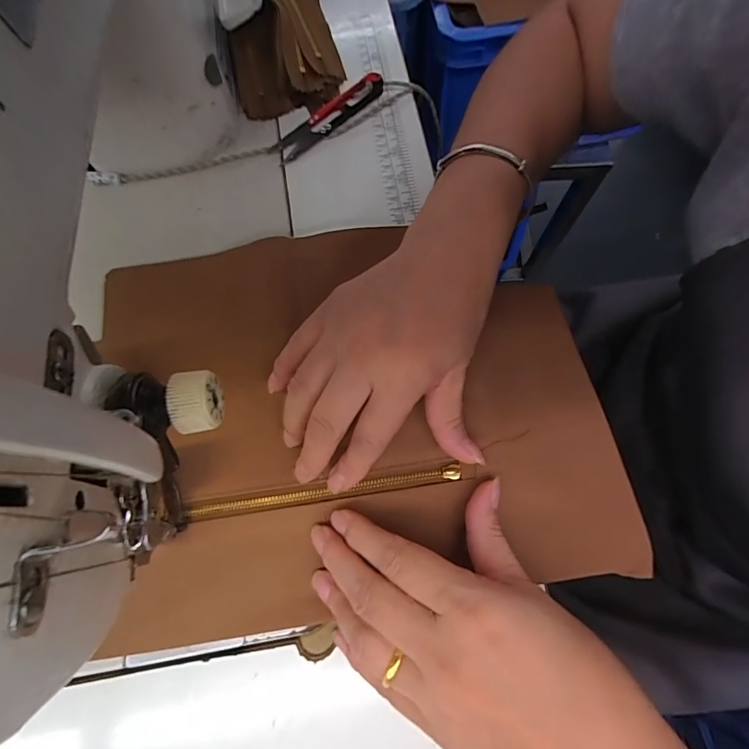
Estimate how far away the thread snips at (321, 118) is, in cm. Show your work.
Endpoints: (282, 158), (383, 80)
Actual size ≈ 10.0 cm
Apparent size = √((383 − 282)² + (158 − 80)²) = 128 px
Focal length ≈ 420 px
Depth = focal length × actual size / apparent size = 420 × 10.0 / 128 = 32.8 cm
